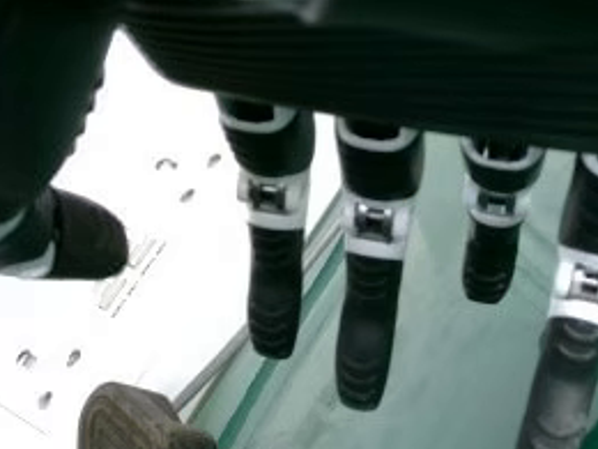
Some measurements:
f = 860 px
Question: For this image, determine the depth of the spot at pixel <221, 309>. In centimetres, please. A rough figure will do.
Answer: 33 cm

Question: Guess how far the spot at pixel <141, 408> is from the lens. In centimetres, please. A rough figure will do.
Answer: 21 cm

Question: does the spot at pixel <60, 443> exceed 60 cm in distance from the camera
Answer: No

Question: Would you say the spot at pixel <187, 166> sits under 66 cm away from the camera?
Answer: Yes

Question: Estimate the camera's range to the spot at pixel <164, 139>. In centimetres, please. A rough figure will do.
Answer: 41 cm

